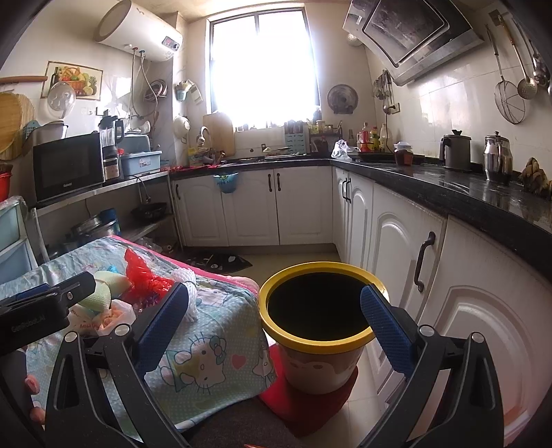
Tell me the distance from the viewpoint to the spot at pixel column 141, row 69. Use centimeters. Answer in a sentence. From where the picture was taken, the spot at pixel column 141, row 69 is about 121.5 centimeters away.
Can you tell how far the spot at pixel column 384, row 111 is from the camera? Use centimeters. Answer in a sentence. Measured from the camera, the spot at pixel column 384, row 111 is 147.1 centimeters away.
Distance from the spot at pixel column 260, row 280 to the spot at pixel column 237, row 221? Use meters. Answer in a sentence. Measured point to point, the spot at pixel column 237, row 221 and the spot at pixel column 260, row 280 are 0.503 meters apart.
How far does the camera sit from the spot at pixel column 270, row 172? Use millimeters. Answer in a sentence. The range from the camera to the spot at pixel column 270, row 172 is 1481 millimeters.
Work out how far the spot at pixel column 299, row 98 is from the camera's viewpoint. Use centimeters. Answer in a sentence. From the viewpoint of this photo, the spot at pixel column 299, row 98 is 186.1 centimeters away.
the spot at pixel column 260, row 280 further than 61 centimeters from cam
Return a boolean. True
